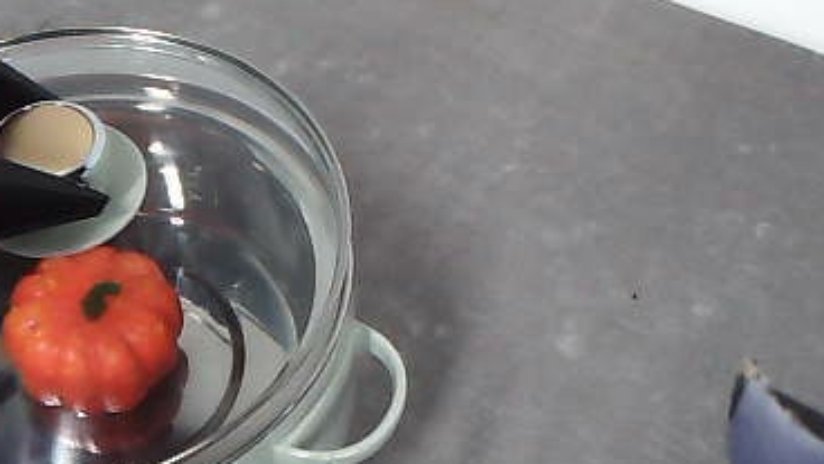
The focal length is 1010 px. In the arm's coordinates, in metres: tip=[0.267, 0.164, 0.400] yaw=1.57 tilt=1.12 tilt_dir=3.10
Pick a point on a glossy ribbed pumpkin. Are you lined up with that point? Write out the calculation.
Glossy ribbed pumpkin: at (95, 328)
Spot straight below the gripper: below the image
Error right in the image ~ -0.101 m
Error up in the image ~ 0.197 m
Image right, in the arm's axes = (cos(yaw), sin(yaw)) = (cos(1.57), sin(1.57)) = (0.001, 1.000)
Image up, in the arm's axes = (-sin(yaw), cos(yaw)) = (-1.000, 0.001)
Move = error right * image right + error up * image up = -0.101 * (0.001, 1.000) + 0.197 * (-1.000, 0.001) = (-0.197, -0.101) m
Goal = tip + move = (0.267, 0.164) + (-0.197, -0.101) = (0.070, 0.063) m
Length of the move = sqrt((-0.197)**2 + (-0.101)**2) = 0.221 m
Lined up (within 0.02 m)? 0.221 >= 0.02, so no
